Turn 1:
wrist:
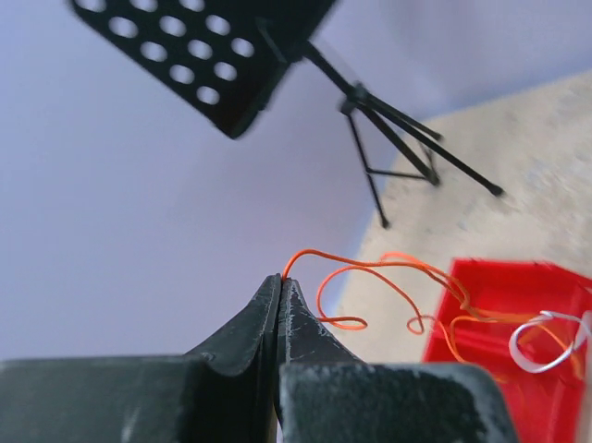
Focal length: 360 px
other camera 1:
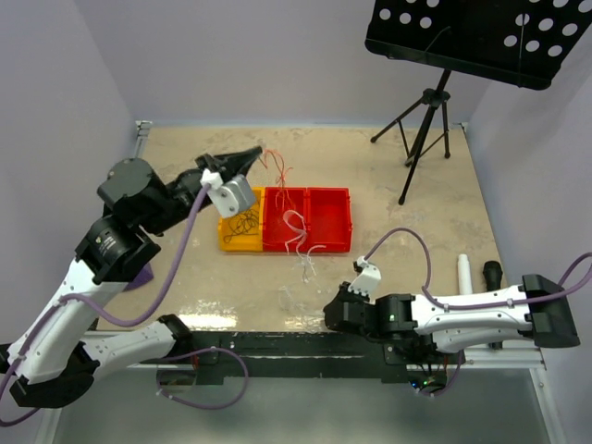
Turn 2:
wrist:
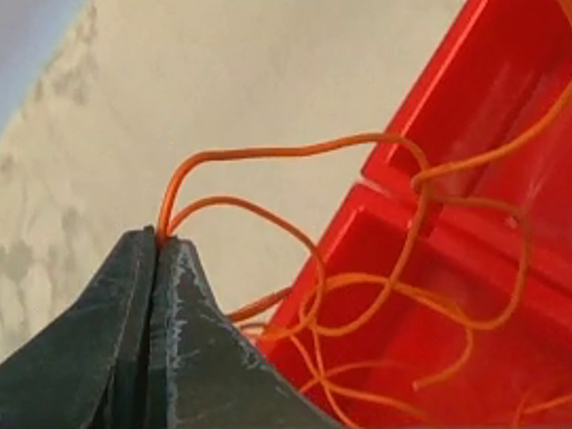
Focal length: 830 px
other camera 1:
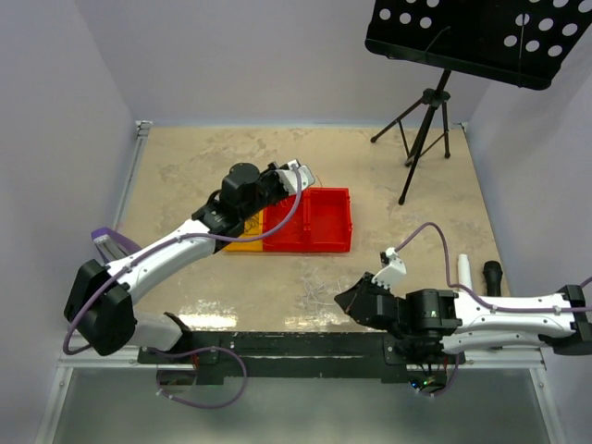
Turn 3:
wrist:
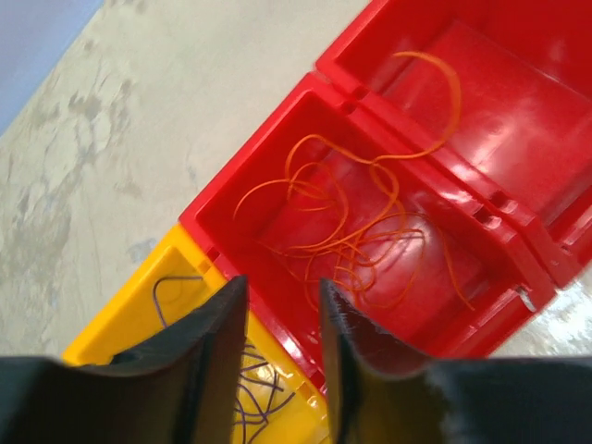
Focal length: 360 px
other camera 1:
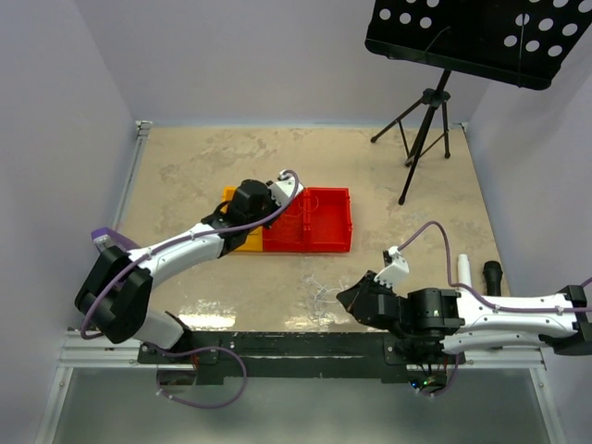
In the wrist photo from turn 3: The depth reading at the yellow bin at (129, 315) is 23.0 centimeters.
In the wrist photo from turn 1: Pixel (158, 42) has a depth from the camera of 47.1 centimeters.
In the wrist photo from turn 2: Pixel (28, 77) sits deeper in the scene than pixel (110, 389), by 48.3 centimeters.
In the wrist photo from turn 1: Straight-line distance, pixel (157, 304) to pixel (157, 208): 17.9 centimeters.
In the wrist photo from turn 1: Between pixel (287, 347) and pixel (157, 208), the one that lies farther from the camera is pixel (157, 208).
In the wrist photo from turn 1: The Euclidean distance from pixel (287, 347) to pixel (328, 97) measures 87.0 centimeters.
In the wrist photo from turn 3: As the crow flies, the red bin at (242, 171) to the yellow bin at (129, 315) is 11.8 centimeters.
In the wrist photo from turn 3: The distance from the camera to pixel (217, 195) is 21.3 centimeters.
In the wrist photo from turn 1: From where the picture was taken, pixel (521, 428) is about 45.6 centimeters away.
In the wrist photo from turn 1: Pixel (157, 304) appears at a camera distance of 66.1 centimeters.
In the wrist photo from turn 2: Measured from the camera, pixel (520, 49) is 35.3 centimeters away.
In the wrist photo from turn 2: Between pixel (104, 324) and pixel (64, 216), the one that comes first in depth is pixel (104, 324).
